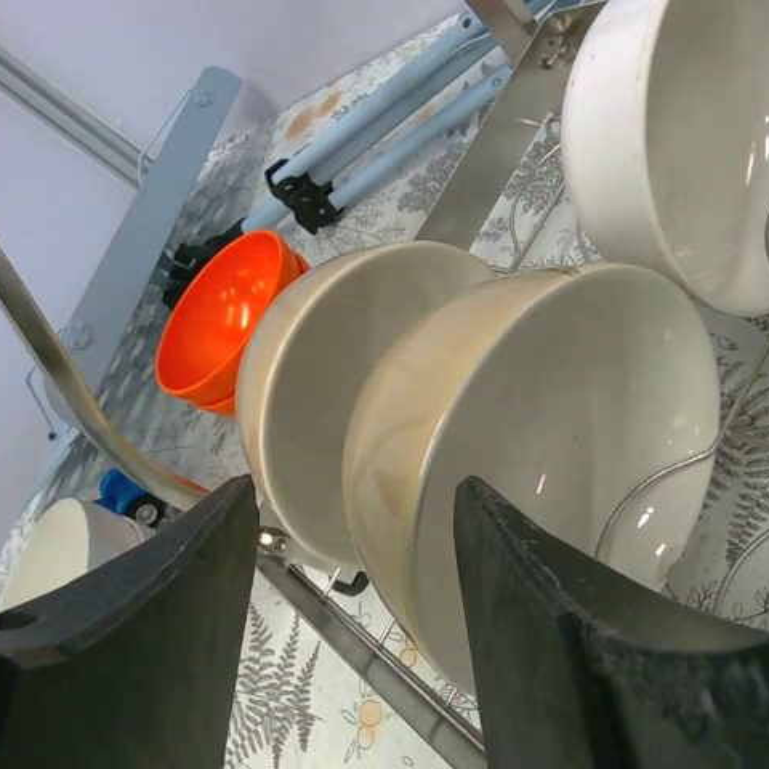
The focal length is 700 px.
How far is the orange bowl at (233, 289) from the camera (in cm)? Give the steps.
Real size ≈ 11.0 cm
Edge pixels: (178, 396), (272, 233)
Apparent size = √((272 − 178)² + (396 − 233)²) = 188 px
Distance = focal length × real size ÷ apparent size = 700 × 11.0 ÷ 188 = 41.0 cm
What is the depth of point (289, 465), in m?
0.214
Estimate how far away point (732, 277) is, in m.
0.211
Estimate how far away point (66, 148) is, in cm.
79.6
